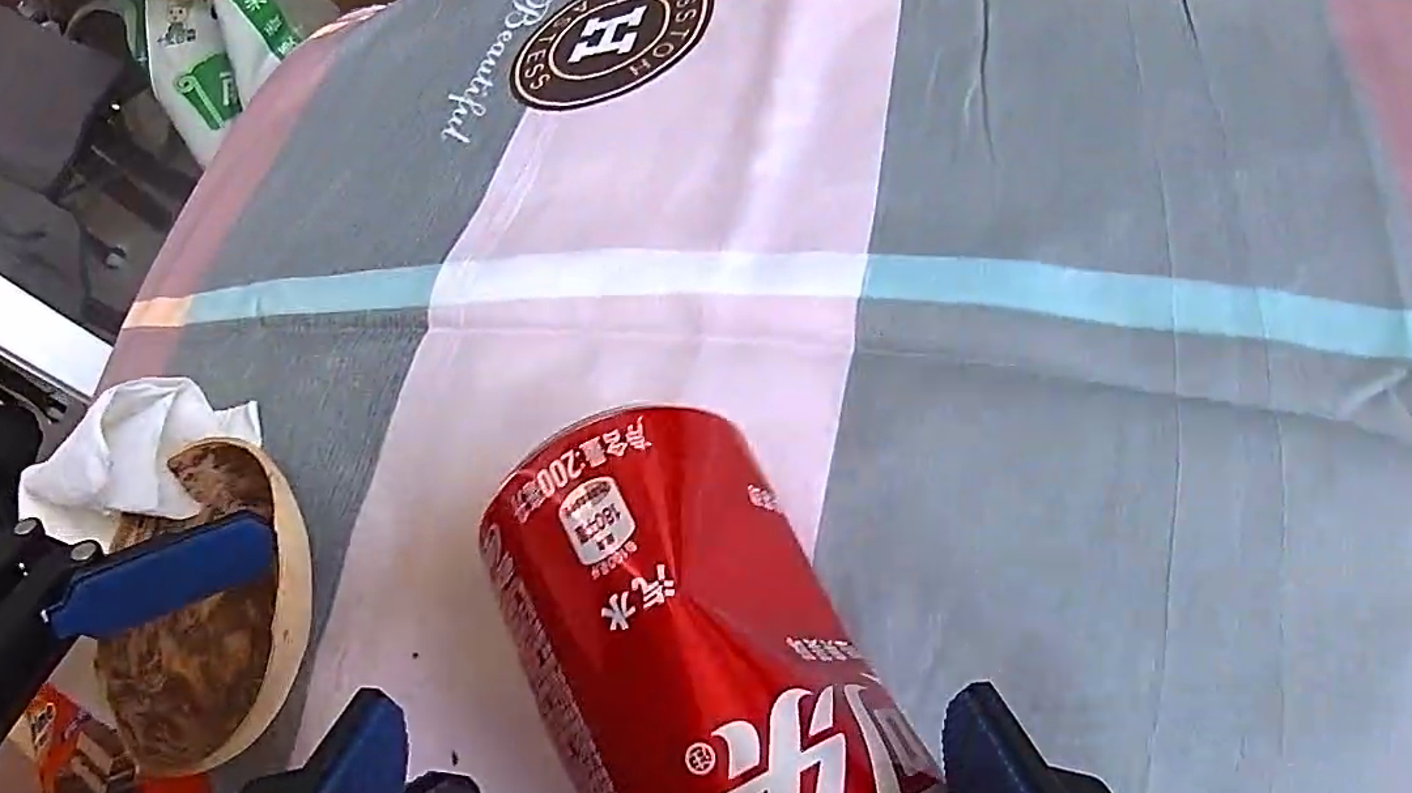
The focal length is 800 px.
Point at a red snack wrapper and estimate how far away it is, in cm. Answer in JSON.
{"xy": [111, 792], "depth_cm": 19.9}
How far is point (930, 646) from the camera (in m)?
0.154
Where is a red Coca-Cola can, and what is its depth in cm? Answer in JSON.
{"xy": [719, 694], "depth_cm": 10.9}
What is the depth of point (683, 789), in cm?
10.6
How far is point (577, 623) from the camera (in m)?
0.120
